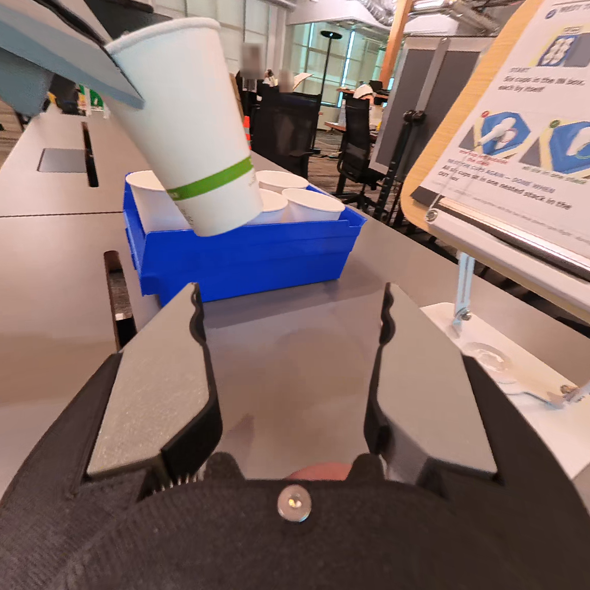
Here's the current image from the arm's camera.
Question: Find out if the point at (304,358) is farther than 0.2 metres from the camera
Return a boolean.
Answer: True

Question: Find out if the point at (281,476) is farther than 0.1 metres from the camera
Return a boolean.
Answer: True

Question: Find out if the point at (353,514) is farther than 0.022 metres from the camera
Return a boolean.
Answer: True

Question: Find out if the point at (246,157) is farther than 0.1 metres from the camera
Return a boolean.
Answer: True

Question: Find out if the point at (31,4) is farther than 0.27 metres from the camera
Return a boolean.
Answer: False

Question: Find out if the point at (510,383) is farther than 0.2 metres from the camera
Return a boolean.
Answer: True

